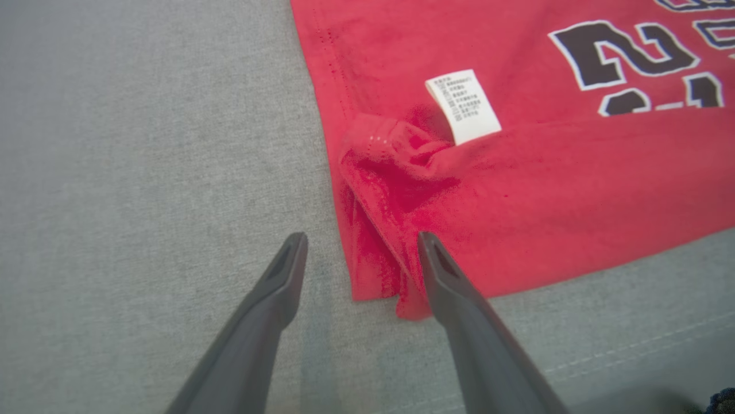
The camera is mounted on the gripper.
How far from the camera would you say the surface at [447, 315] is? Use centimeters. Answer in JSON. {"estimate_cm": 7.9}
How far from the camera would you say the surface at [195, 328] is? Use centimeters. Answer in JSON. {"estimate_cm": 12.0}
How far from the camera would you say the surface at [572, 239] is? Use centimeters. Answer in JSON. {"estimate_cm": 12.5}
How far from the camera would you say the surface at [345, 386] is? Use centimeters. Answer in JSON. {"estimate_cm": 11.4}
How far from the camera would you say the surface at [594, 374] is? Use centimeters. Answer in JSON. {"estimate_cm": 11.7}
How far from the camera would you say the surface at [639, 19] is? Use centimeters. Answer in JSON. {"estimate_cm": 15.3}
